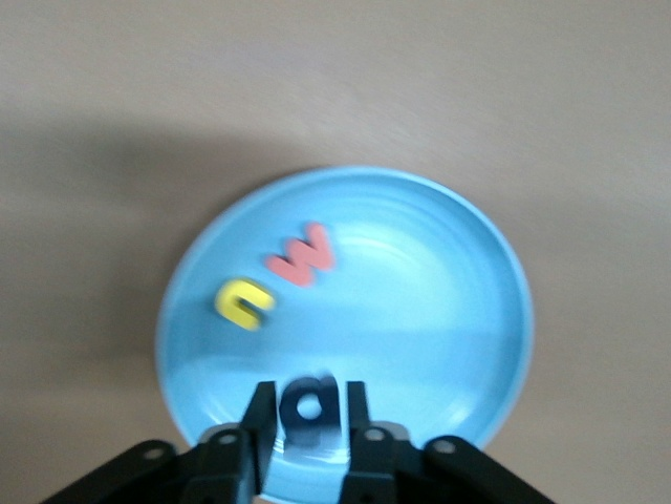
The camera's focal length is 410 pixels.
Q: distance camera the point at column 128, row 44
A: 0.185 m
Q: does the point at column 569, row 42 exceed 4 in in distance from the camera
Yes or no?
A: Yes
